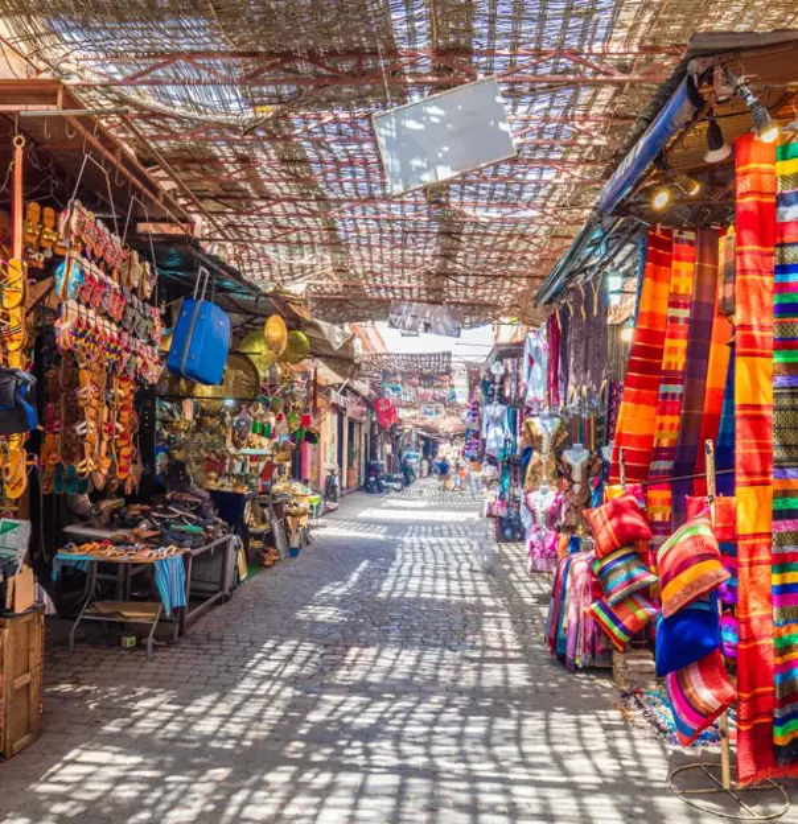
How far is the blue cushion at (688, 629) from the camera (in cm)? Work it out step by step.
Endpoints: (715, 591), (658, 675)
Real size ~ 47.2 cm
Size in the image = sqrt((715 - 658)**2 + (675 - 591)**2) = 102 px
Focal length ~ 700 px
Distance from the camera = focal length * real size / size in the image = 700 * 47.2 / 102 = 323.9 cm
